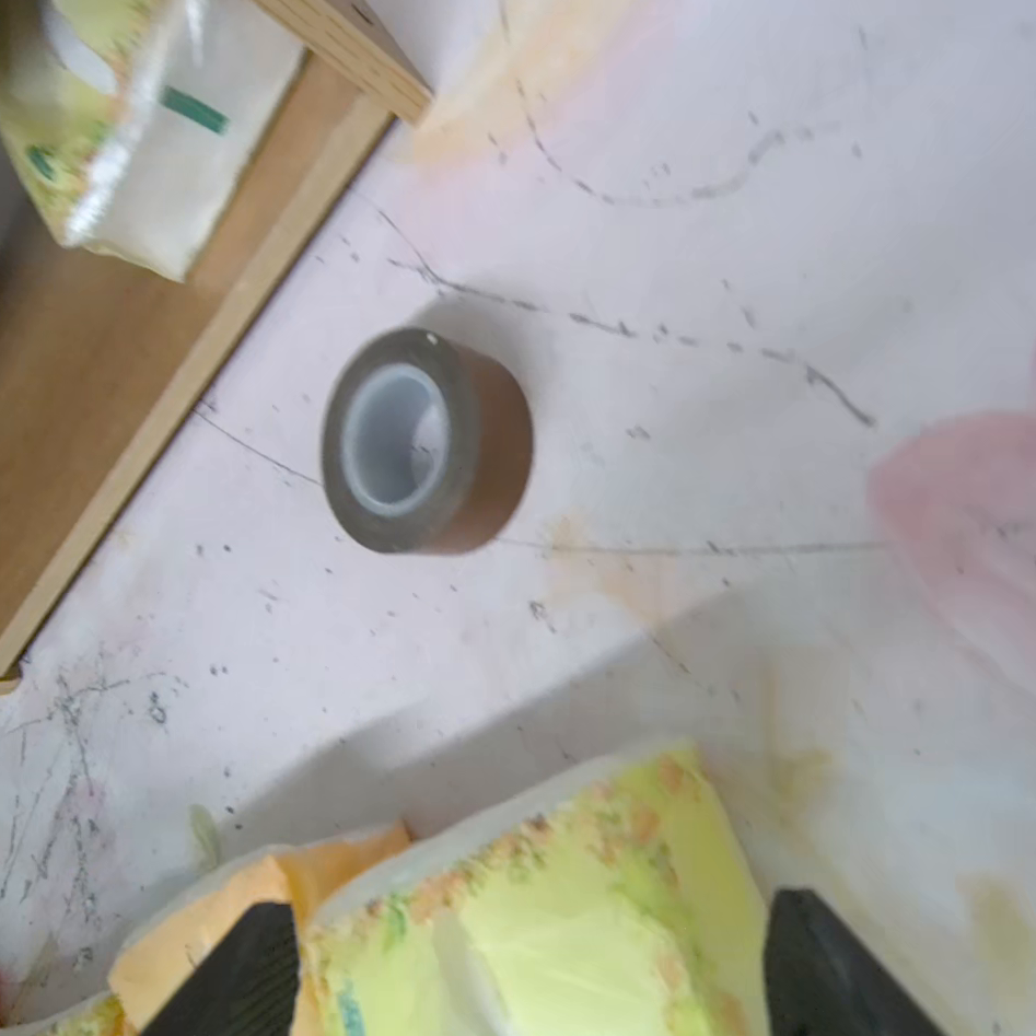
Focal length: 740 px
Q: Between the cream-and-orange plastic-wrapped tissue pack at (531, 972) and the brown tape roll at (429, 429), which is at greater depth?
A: the brown tape roll
